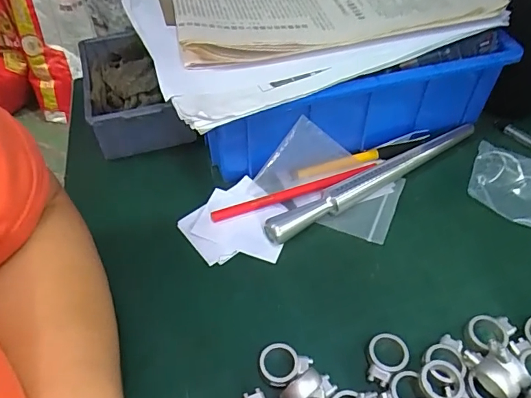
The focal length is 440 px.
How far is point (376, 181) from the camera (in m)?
0.377
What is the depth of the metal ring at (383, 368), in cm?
28.5
